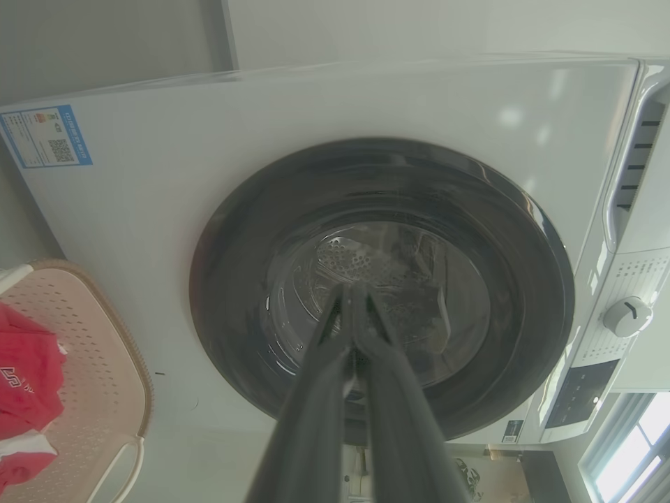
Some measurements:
pixel (218, 215) further than 300 millimeters from cam
(Y/N) Y
What depth does the camera see pixel (296, 180) at? [mm] Answer in a sentence. The z-distance from the camera to pixel (296, 180) is 359 millimeters.
Need depth of the washer at pixel (205, 161) from the camera. [mm] Answer in a sentence. Answer "unknown" if you can't see it. The washer at pixel (205, 161) sits 398 millimeters from the camera.
